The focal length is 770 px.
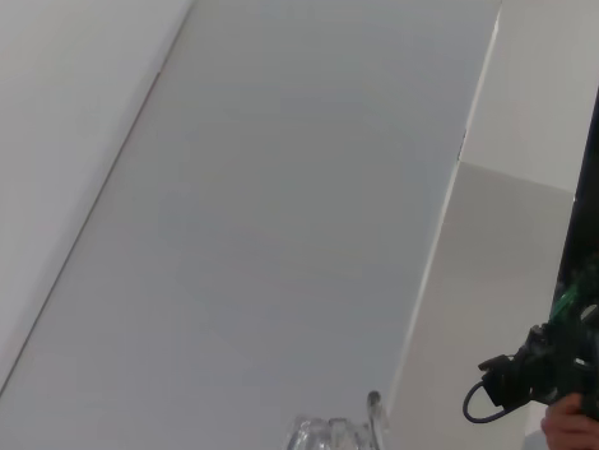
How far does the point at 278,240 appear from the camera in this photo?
33.71 inches

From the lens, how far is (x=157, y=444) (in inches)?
30.64

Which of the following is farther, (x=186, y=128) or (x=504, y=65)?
(x=504, y=65)

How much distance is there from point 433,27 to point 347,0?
112 mm

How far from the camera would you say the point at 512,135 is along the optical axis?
2089 millimetres

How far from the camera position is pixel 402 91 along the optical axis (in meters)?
0.93

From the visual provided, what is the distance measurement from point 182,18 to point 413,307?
446 mm

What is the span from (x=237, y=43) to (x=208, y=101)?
0.284ft

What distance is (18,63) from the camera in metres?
0.65

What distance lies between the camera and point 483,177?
80.51 inches

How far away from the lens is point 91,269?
834 millimetres

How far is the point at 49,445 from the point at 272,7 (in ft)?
1.86

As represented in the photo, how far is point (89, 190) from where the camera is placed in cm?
84.3

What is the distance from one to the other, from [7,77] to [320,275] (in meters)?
0.38

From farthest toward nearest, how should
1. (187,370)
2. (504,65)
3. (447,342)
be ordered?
1. (504,65)
2. (447,342)
3. (187,370)

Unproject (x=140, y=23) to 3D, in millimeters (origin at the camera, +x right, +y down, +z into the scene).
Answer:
(-175, -222, 847)

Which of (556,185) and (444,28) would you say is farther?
(556,185)

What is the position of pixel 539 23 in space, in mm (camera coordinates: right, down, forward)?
(674, -568, 2212)

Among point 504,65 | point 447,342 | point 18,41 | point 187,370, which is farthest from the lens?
point 504,65

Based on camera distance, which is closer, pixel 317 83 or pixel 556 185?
pixel 317 83

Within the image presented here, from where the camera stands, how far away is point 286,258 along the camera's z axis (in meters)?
0.85

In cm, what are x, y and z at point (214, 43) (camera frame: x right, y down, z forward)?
(-10.3, -22.1, 93.8)

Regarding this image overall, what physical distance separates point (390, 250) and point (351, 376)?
146 mm
